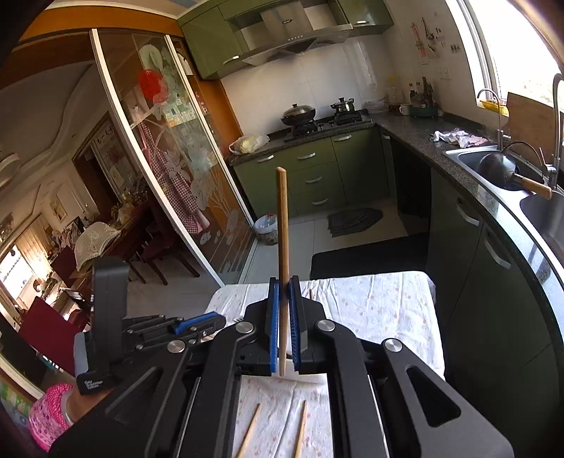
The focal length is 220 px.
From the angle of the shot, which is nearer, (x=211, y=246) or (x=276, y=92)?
(x=211, y=246)

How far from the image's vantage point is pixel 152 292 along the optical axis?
6.867ft

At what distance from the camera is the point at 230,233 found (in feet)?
5.635

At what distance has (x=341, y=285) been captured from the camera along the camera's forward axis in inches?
20.03

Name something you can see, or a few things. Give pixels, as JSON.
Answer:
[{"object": "pale chopstick", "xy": [282, 226]}]

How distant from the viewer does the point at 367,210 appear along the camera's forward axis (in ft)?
6.238

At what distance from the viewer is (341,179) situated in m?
1.791

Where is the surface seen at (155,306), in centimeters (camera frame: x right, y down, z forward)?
(-127.2, 75.5, 187.4)

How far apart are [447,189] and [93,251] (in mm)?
2417

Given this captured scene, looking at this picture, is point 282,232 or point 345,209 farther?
point 345,209

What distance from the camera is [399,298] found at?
41.4 centimetres

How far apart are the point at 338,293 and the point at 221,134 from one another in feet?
5.990

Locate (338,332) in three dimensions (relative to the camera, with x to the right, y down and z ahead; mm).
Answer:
(22, 38, 75)

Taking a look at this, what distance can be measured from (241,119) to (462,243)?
2255mm

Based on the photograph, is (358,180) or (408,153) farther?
(358,180)

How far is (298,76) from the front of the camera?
1.742 m

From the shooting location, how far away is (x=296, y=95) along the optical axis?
186.8 centimetres

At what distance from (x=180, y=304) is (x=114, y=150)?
279.3 centimetres
